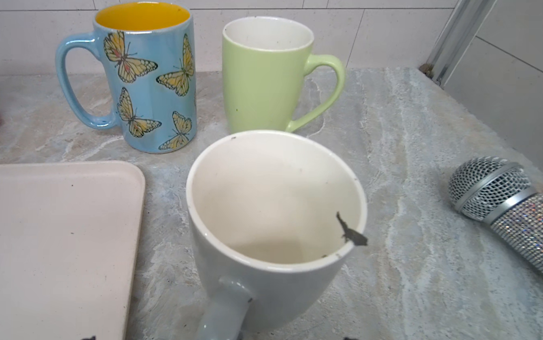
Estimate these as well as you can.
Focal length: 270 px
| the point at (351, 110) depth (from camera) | 40.1 centimetres |
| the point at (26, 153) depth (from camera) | 25.5 centimetres |
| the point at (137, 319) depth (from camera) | 16.4 centimetres |
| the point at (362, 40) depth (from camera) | 52.0 centimetres |
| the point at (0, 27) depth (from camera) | 34.0 centimetres |
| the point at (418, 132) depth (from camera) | 37.8 centimetres |
